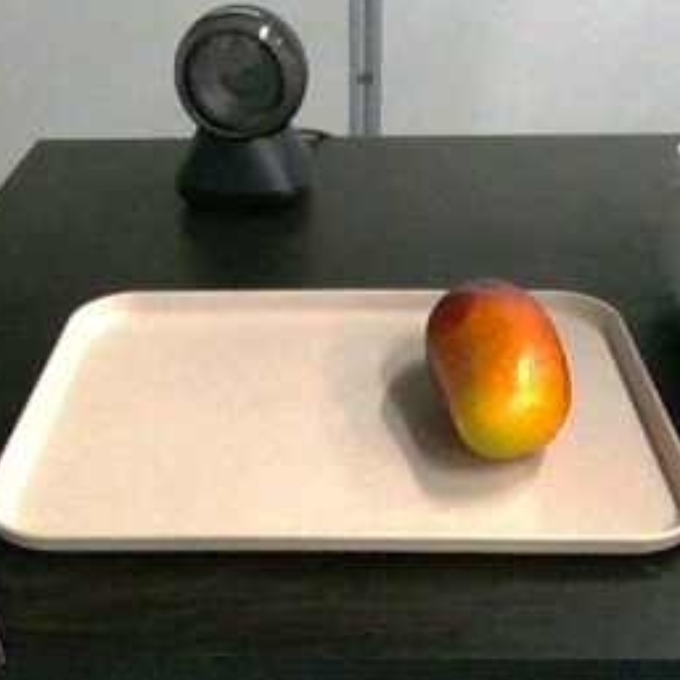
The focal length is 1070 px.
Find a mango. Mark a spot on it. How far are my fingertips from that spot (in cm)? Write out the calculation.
Where the fingertips would meet: at (416, 628), depth ~ 10.0 cm
Mango: at (496, 366), depth ~ 46.2 cm
Ahead = object depth - fingertip depth = 46.2 - 10.0 = 36.2 cm
Right of the fingertips ~ 6.6 cm
Down from the fingertips ~ -3.2 cm
Straight-line distance = sqrt(ahead**2 + right**2 + down**2) = sqrt(36.2**2 + 6.6**2 + (-3.2)**2) = 36.9 cm
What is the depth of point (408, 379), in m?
0.543
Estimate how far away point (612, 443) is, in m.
0.491
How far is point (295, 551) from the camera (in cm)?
43.6
